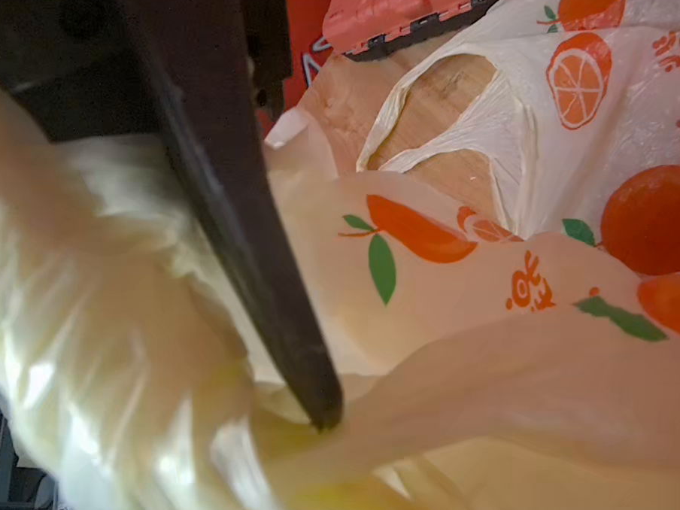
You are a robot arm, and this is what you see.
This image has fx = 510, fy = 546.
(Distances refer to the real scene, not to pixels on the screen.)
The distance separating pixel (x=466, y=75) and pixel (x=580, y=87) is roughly 13.1 centimeters.
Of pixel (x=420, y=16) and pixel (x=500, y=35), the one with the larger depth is pixel (x=420, y=16).
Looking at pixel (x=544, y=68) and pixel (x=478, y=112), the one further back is pixel (x=478, y=112).
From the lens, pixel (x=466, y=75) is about 42.8 centimeters away.
